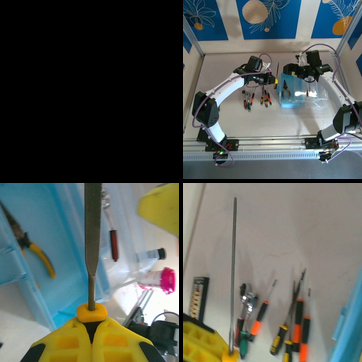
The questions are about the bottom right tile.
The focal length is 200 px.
0.3 m forward along the gripper axis — would that still leave it short of the file at pixel x=234, y=259? Return a boolean.
=> true
What's the lateral misalignment of the file at pixel x=234, y=259 relative to the jaws?
=> left 0.094 m
